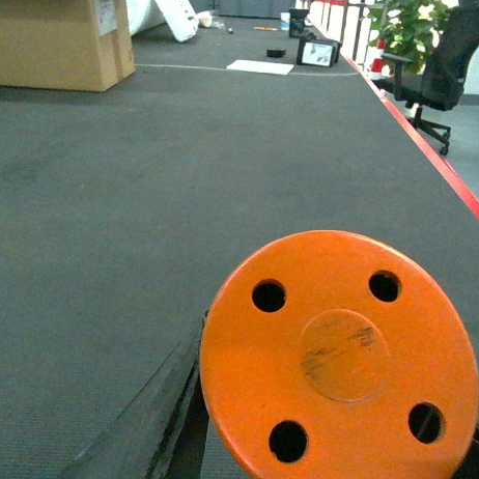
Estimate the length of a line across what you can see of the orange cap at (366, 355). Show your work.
Physical span ≈ 4.6 cm
Endpoints: (200, 355), (473, 355)
Span in pixels = 473 - 200 = 273 px
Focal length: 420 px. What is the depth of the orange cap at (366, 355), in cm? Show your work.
Depth = focal length * physical span / span in pixels = 420 * 4.6 / 273 = 7.1 cm
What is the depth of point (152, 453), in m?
0.062
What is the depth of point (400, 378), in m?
0.067
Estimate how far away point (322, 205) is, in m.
0.653
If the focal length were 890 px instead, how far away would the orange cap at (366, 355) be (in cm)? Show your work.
Depth = focal length * physical span / span in pixels = 890 * 4.6 / 273 = 15.0 cm
